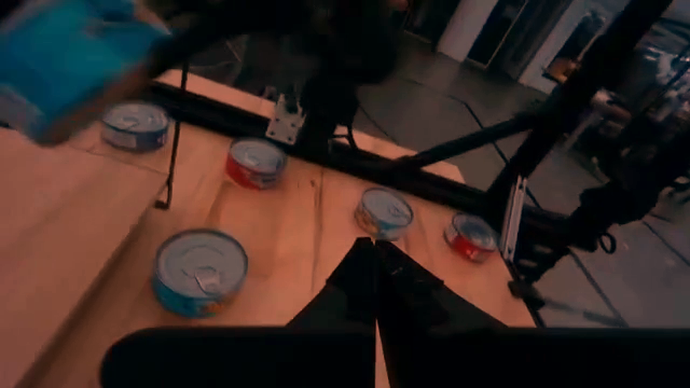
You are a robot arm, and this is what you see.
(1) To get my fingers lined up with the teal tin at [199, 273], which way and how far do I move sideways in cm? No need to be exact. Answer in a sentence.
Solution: I'd say 15 centimeters left.
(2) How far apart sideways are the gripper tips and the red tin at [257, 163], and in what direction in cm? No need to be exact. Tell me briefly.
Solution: Around 14 centimeters left.
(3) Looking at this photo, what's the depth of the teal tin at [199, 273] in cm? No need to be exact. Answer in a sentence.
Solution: That's 33 centimeters.
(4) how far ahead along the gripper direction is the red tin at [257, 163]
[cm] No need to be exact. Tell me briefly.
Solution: 38 centimeters more.
